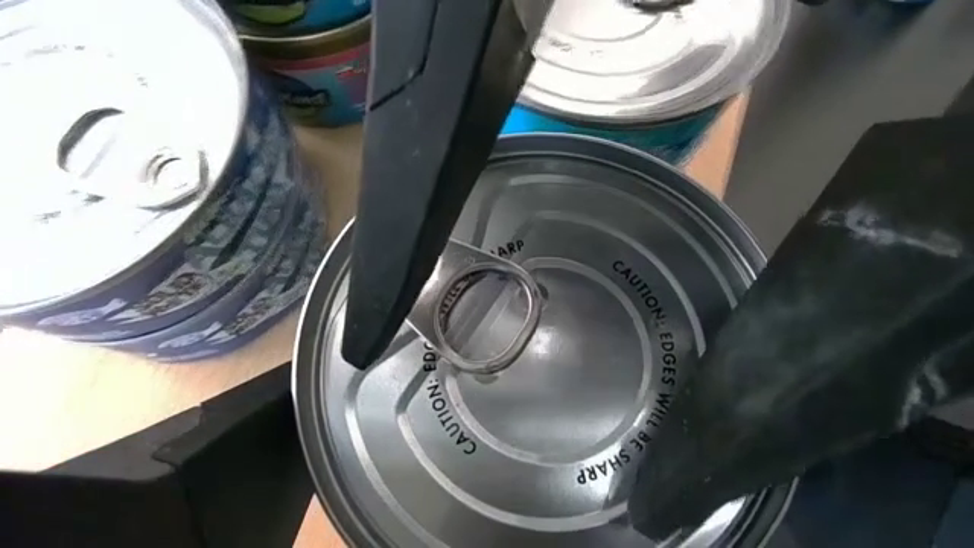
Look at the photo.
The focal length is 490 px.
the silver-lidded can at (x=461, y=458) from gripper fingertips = 32 millimeters
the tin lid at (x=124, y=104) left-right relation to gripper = Left
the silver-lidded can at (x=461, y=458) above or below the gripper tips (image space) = Below
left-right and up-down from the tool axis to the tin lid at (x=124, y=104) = Left by 87 millimeters / up by 55 millimeters
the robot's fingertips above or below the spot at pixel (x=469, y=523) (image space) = Above
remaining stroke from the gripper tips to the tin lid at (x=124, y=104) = 12 millimeters
